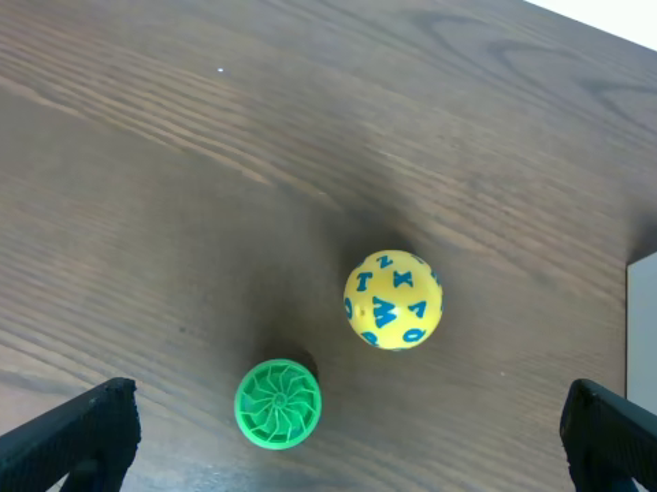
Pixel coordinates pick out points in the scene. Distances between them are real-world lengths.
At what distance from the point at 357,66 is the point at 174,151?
189mm

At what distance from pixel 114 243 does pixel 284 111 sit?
0.175 m

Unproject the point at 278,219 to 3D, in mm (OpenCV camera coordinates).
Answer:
(-38, -20, 343)

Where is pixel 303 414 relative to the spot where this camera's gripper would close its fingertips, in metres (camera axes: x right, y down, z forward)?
(-0.017, 0.066, 0.169)

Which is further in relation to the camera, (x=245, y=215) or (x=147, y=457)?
(x=245, y=215)

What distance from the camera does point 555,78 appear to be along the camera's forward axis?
1.493ft

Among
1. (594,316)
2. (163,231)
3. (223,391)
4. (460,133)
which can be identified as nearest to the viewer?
(223,391)

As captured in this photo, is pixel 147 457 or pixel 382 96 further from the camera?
pixel 382 96

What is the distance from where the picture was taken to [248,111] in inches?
14.99

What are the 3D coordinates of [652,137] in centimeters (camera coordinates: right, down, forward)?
(33.3, -11.2, 44.1)

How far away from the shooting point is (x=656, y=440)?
68mm

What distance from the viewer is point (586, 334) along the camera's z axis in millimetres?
341

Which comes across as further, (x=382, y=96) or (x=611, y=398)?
(x=382, y=96)

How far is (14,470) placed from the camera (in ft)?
0.212

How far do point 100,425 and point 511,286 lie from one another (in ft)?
1.066

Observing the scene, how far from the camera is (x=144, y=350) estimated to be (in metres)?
0.292

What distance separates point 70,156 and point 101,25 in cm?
14.0

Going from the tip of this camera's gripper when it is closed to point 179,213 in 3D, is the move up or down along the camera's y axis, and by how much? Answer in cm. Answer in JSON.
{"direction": "up", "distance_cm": 5.8}

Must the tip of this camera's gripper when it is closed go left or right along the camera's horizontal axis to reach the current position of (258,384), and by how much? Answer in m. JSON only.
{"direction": "left", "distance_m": 0.045}

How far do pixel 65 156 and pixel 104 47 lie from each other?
4.52 inches

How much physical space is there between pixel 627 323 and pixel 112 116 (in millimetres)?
449

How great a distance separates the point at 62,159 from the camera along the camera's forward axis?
1.109 feet

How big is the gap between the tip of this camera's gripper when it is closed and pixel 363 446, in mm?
215

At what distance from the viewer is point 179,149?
1.167 feet

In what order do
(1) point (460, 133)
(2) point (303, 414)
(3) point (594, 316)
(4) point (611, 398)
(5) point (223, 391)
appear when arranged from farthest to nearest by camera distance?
(1) point (460, 133), (3) point (594, 316), (5) point (223, 391), (2) point (303, 414), (4) point (611, 398)

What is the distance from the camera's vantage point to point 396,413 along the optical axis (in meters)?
0.298

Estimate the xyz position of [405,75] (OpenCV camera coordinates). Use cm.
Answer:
(7.5, -16.4, 42.5)
